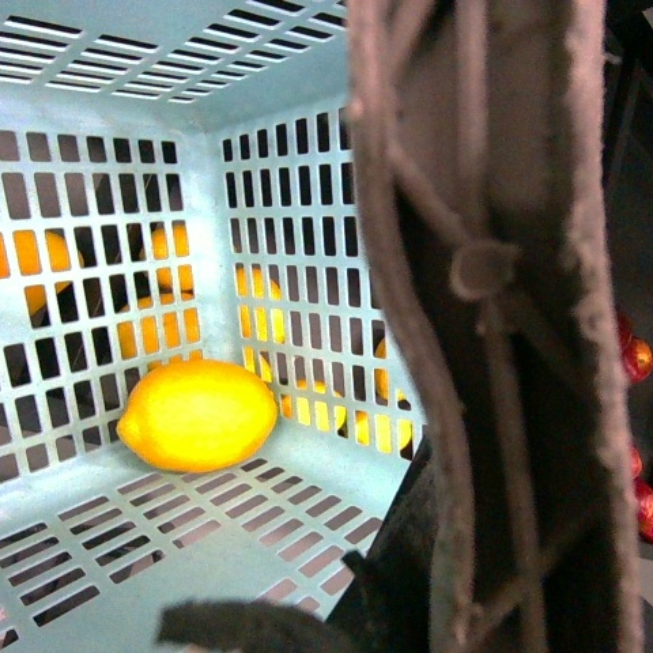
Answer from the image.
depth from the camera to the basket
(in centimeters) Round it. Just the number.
29

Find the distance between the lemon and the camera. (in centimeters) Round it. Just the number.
29

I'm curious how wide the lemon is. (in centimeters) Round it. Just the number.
8

